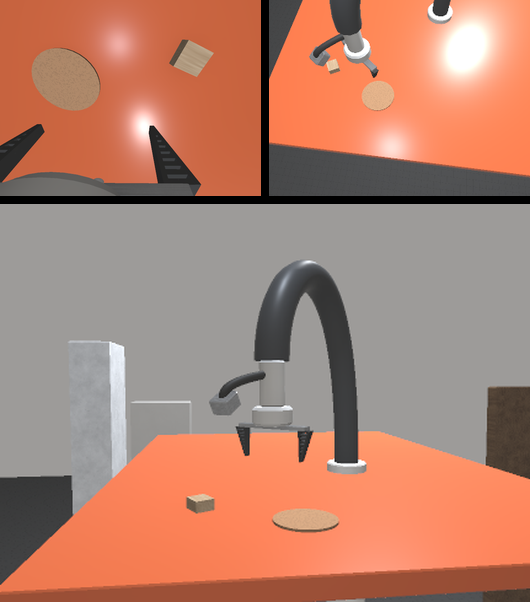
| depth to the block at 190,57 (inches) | 5.5 |
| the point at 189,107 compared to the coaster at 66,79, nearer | coaster at 66,79 |
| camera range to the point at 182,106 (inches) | 7.7 |
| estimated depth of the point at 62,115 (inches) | 8.1 |
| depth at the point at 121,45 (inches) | 5.9 |
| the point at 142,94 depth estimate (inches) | 7.3 |
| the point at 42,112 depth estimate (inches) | 7.9 |
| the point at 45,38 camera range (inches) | 5.8 |
